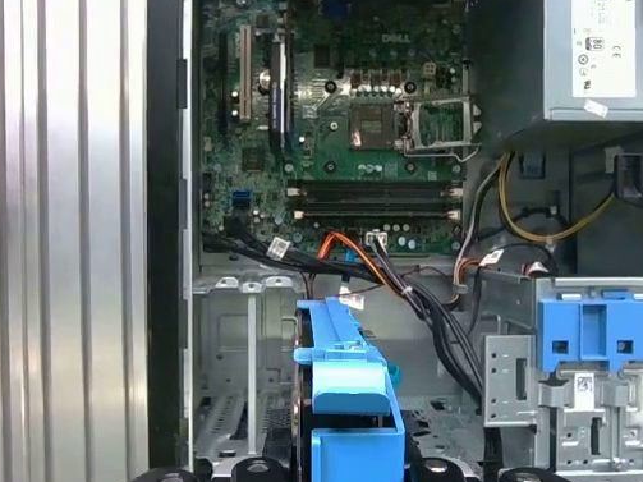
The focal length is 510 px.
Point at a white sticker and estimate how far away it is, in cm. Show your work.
Pixel: (605, 33)
Edges: (573, 39), (635, 39)
Size in the image = 635 - 573 = 62 px
Physical size ≈ 4.2 cm
Distance from the camera = focal length · physical size / size in the image = 510 · 4.2 / 62 = 34.5 cm
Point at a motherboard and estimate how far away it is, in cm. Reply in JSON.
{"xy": [338, 110], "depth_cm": 47.4}
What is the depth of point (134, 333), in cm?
49.2
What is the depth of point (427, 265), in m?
0.483
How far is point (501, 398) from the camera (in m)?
0.332
